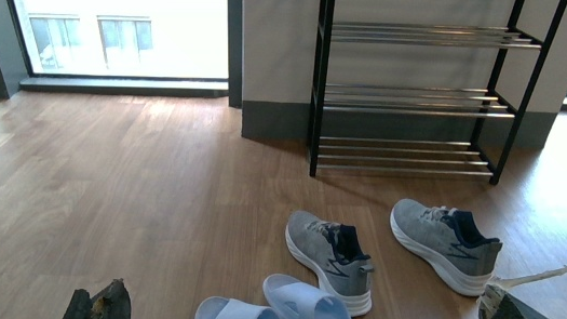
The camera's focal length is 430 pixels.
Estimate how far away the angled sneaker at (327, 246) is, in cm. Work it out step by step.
Physical span ≈ 22.1 cm
Opposite edges: (298, 211), (370, 297)
Span in the image = √((370 − 298)² + (297 − 211)²) = 112 px
Distance from the camera = focal length × physical span / span in the image = 430 × 22.1 / 112 = 84.8 cm
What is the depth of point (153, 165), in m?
1.183
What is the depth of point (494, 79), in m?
1.196
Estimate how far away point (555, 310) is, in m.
0.759
